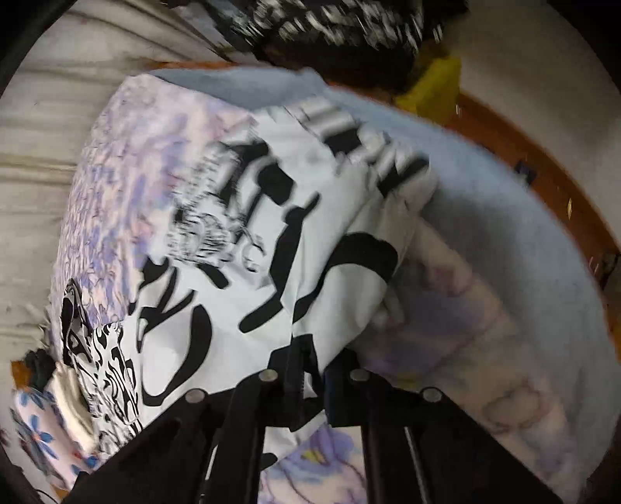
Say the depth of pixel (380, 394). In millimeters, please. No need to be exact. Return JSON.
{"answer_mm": 67}
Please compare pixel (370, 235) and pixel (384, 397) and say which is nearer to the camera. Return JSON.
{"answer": "pixel (384, 397)"}
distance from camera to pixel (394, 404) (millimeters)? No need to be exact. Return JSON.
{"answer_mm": 63}
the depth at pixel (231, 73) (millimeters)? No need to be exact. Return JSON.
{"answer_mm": 207}
